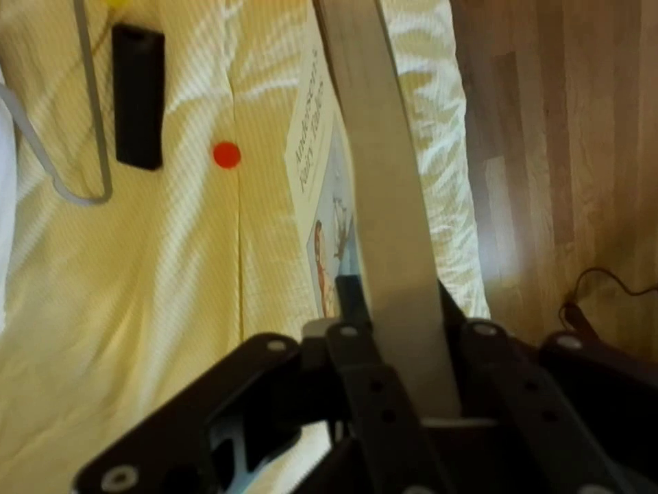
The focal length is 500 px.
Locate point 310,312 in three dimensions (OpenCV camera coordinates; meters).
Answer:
(-0.027, 0.092, 0.702)

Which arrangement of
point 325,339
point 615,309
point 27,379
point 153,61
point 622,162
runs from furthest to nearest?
point 615,309 → point 622,162 → point 27,379 → point 153,61 → point 325,339

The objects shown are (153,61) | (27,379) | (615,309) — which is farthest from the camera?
(615,309)

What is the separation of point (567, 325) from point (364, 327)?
1.94 m

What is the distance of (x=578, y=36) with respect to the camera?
1.34m

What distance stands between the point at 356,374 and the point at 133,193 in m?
0.60

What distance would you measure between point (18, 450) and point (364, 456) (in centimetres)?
114.7

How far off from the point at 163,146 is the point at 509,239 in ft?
4.48

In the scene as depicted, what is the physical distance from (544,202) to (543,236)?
13.1 centimetres

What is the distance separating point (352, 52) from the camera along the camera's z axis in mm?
152

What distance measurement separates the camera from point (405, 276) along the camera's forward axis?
143 mm

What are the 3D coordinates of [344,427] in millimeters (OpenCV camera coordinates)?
(3, 37, 104)

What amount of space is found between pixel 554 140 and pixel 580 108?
0.11 m

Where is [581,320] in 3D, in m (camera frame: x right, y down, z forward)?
(0.893, 0.260, 1.837)

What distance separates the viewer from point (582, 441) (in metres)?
0.08

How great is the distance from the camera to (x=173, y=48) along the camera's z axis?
524mm

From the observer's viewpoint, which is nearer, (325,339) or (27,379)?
(325,339)

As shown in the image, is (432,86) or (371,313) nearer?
(371,313)

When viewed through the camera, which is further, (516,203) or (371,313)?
(516,203)

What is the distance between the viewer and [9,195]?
0.57 metres

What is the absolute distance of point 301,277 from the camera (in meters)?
0.68

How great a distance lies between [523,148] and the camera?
1.52 m

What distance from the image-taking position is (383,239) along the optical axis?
5.73 inches
